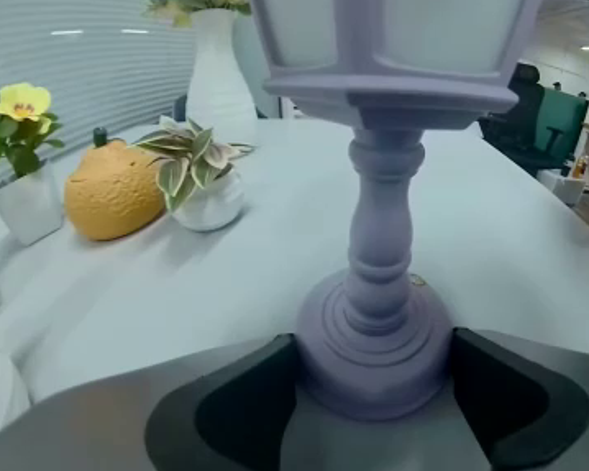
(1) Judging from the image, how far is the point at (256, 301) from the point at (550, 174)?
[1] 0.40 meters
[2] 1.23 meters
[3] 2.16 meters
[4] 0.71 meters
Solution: [3]
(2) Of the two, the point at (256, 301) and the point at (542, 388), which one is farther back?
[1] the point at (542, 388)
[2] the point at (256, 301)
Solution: [2]
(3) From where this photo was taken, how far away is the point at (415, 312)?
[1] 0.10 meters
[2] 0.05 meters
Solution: [1]
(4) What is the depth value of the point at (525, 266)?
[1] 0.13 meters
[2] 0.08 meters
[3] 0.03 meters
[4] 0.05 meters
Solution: [1]
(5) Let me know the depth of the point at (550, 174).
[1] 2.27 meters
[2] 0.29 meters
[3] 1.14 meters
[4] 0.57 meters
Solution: [3]
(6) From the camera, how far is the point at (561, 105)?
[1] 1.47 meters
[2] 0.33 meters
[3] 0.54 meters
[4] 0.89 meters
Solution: [4]
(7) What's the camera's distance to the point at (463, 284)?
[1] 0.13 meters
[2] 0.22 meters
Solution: [1]
